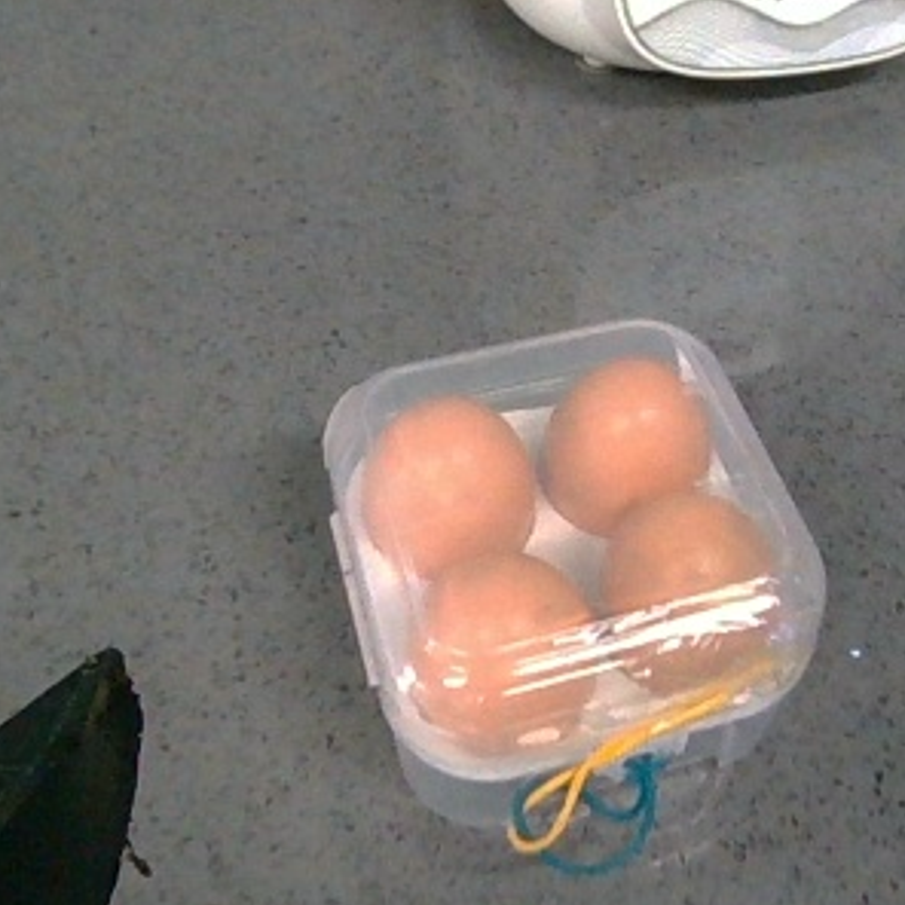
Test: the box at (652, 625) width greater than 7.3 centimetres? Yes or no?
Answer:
yes
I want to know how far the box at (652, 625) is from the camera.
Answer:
250 millimetres, roughly.
